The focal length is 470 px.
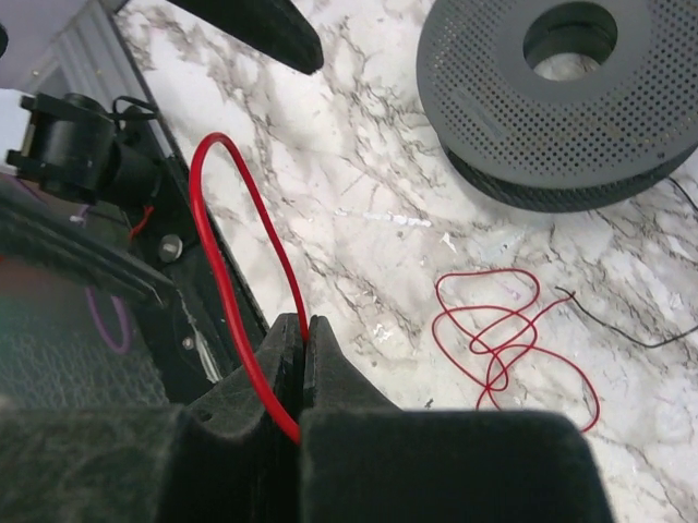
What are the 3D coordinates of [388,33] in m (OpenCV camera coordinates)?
(0.036, -0.209, 0.435)

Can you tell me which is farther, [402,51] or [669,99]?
[402,51]

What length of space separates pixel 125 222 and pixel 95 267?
0.468 m

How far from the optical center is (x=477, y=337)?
365 mm

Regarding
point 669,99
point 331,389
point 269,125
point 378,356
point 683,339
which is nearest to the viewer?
point 331,389

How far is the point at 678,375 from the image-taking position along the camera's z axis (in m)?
0.319

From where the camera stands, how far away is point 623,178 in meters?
0.288

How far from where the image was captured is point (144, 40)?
0.554 m

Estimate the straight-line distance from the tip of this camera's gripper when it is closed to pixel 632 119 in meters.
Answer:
0.254

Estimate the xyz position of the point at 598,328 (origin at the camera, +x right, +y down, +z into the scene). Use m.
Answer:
(0.174, 0.047, 0.339)

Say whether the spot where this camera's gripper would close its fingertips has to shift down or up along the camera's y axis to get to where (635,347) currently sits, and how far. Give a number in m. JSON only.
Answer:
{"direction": "down", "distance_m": 0.039}

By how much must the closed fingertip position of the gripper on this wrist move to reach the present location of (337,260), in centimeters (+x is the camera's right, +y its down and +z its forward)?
(0.2, -2.0, 27.1)

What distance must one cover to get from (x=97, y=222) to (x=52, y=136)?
17.3 centimetres

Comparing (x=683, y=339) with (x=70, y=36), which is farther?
(x=70, y=36)

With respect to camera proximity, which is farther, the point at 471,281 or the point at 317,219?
the point at 317,219

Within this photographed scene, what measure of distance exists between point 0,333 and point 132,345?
0.227m

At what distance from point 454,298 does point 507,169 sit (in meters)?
0.112

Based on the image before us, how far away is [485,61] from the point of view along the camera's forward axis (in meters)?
0.329

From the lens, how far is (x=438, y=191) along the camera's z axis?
39.6 centimetres

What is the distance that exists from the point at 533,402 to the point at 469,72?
239mm

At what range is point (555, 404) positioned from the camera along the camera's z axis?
0.342m

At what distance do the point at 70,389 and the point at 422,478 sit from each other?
23.27 inches

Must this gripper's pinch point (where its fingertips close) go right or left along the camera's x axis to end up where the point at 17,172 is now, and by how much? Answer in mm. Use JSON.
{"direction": "left", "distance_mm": 261}

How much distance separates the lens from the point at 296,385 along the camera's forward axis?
9.3 cm

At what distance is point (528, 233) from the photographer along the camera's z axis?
0.366 meters

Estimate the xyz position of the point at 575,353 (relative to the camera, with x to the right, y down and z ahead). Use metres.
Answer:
(0.160, 0.065, 0.342)

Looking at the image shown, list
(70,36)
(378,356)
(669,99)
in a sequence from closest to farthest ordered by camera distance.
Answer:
1. (669,99)
2. (378,356)
3. (70,36)
